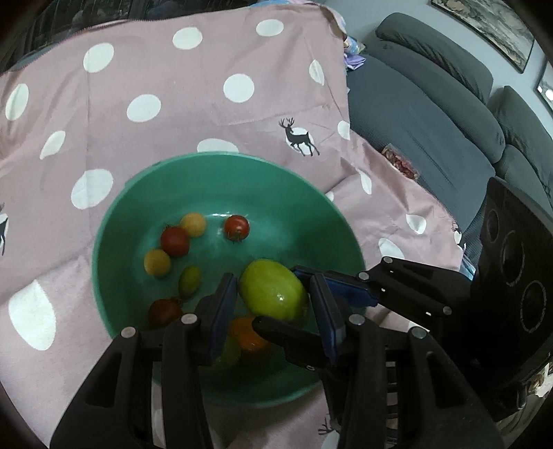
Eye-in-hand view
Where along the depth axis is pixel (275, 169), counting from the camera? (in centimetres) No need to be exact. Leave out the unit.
21
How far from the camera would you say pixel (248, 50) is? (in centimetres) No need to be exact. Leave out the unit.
35
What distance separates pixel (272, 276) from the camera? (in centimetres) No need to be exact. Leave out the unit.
11
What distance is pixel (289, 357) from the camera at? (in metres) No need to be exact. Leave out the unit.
0.09
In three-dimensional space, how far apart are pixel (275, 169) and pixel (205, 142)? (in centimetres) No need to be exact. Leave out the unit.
18
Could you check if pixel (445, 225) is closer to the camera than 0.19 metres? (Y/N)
N
